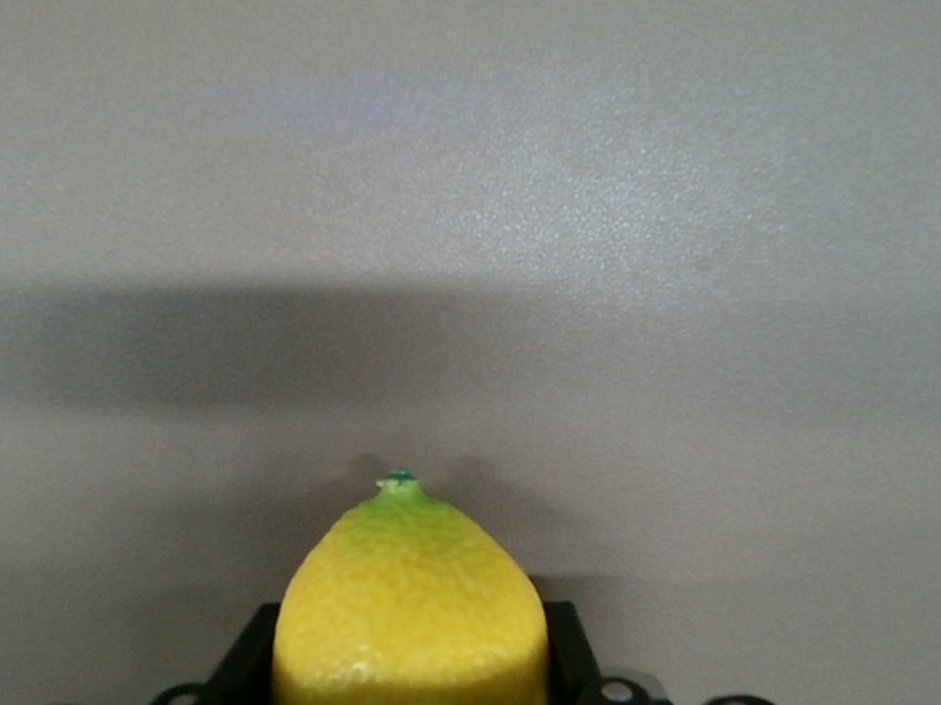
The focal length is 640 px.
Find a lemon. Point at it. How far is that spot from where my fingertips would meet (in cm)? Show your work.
Where the fingertips would meet: at (418, 626), depth ≈ 16.4 cm
Lemon: at (411, 638), depth ≈ 11.3 cm
Ahead = object depth − fingertip depth = 11.3 − 16.4 = -5.1 cm
Right of the fingertips ≈ 0.2 cm
Down from the fingertips ≈ -1.6 cm
Total distance = √(ahead² + right² + down²) = √((-5.1)² + 0.2² + (-1.6)²) = 5.3 cm
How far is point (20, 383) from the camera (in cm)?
15.0
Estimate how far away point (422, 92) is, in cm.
14.0
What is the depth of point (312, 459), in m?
0.155
